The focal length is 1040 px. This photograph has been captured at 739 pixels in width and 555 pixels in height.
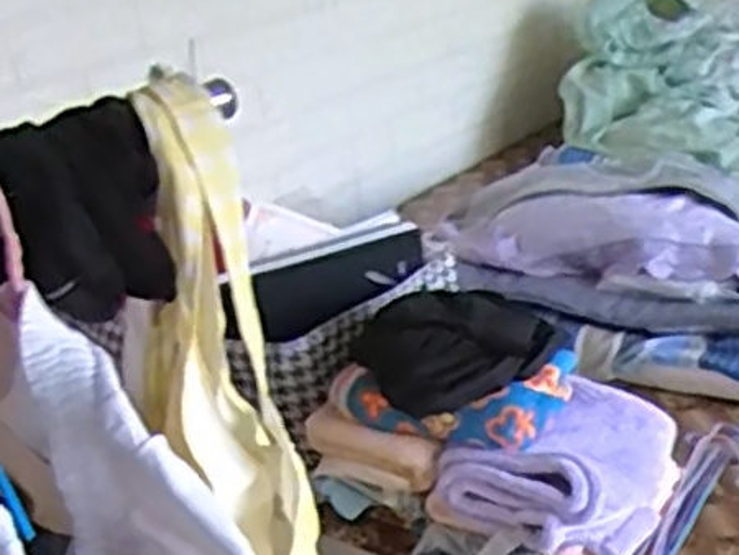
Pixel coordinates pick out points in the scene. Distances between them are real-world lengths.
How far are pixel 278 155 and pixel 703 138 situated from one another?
28.41 inches

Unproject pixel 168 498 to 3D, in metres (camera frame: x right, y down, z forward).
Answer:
(-0.100, 0.111, 0.526)

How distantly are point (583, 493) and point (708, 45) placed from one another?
1.273 m

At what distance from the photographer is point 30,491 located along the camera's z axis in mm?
689

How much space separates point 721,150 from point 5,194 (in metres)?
1.408

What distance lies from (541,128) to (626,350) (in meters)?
1.001

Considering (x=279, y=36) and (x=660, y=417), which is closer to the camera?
(x=660, y=417)

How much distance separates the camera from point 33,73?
4.139 ft

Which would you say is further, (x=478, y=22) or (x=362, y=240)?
(x=478, y=22)

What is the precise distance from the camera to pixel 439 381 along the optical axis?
904mm

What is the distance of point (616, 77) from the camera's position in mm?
1900

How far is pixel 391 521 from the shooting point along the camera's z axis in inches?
40.86

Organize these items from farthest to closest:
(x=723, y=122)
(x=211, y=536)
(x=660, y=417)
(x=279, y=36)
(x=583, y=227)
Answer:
(x=723, y=122) > (x=279, y=36) > (x=583, y=227) > (x=660, y=417) > (x=211, y=536)

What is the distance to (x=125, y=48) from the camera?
137.7 centimetres

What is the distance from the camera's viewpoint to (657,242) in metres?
1.309

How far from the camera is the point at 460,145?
1985mm

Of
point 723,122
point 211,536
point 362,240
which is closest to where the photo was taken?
point 211,536

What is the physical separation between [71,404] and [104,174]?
5.16 inches

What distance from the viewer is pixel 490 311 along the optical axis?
1.024 metres

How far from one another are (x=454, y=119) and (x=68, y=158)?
1395mm

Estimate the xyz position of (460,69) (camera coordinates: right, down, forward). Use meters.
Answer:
(0.165, -0.370, 1.887)

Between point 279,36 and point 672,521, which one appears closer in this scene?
point 672,521

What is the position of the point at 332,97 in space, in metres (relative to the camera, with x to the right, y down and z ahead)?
(-0.056, -0.281, 1.671)
